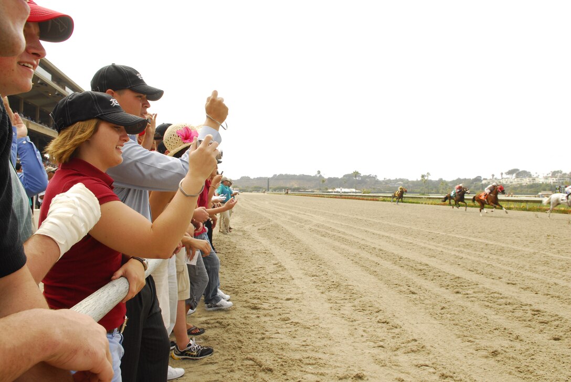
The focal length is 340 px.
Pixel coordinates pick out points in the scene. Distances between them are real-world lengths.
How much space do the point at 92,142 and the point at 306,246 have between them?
736cm

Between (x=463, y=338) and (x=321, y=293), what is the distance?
197 centimetres

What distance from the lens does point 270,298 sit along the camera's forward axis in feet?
16.0

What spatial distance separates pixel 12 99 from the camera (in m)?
27.8

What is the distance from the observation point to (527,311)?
4.20 metres

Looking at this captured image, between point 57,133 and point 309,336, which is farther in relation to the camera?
point 309,336

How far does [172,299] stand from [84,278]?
1283 mm

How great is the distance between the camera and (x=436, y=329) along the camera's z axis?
377cm

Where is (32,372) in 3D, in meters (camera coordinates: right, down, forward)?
(-0.55, 0.40, 0.74)

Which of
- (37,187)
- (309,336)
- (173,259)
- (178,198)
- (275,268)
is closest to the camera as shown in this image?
(178,198)

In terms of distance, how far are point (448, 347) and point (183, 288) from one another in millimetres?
2671

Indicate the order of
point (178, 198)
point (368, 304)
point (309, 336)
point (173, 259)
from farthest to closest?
point (368, 304), point (309, 336), point (173, 259), point (178, 198)

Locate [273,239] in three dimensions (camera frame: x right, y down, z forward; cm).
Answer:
(-34, 140, 988)

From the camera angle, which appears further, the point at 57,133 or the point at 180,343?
the point at 180,343

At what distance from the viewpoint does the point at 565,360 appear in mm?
3141

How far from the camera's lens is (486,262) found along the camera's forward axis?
6.52 metres

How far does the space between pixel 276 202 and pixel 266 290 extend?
24.6 meters

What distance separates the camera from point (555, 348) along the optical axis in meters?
3.35

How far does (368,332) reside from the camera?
12.2ft

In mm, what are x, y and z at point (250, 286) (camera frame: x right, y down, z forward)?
(-567, 1547, 5523)

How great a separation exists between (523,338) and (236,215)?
14950 millimetres

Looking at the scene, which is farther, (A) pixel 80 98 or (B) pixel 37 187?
(B) pixel 37 187

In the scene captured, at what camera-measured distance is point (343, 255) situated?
7.36 m
